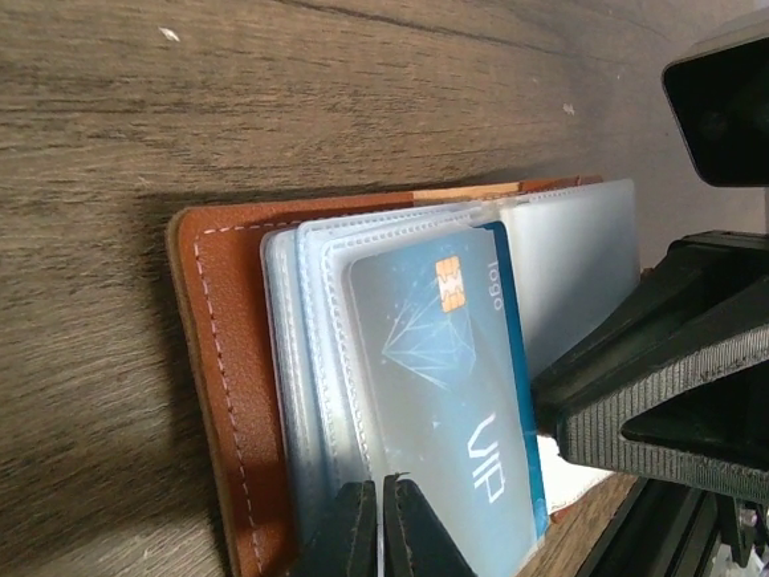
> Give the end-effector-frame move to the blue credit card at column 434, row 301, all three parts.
1.1 cm to the right, 3.2 cm up and 2.4 cm forward
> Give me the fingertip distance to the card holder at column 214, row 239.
5.6 cm
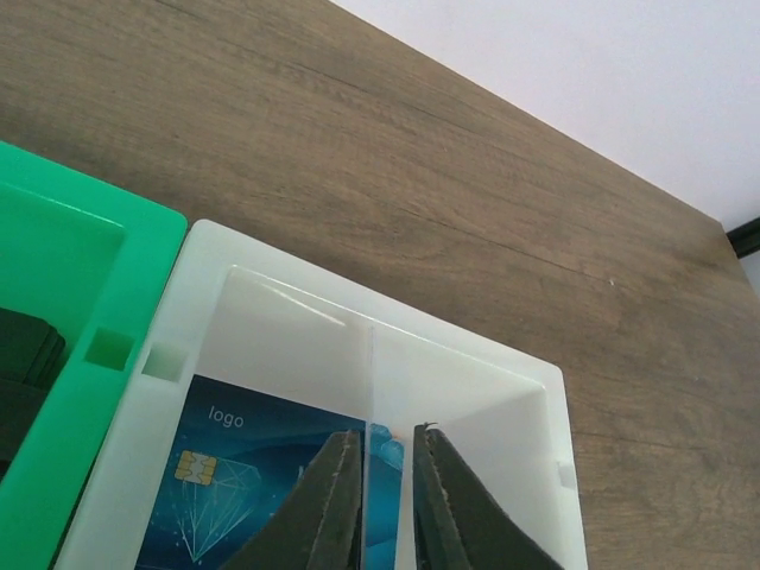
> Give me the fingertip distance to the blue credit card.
7.5 cm
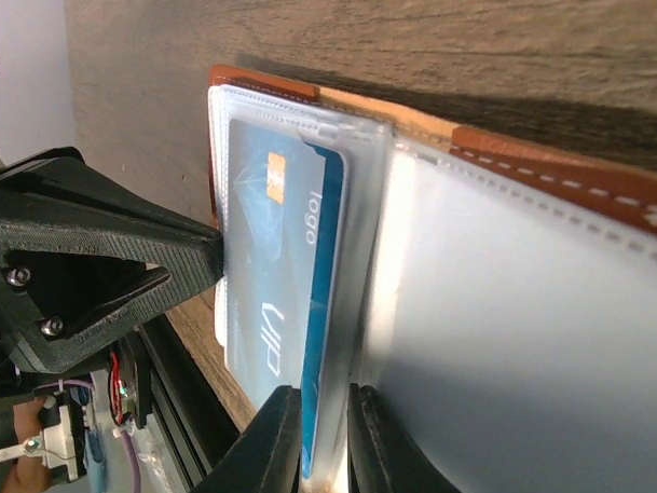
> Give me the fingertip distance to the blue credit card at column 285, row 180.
5.5 cm
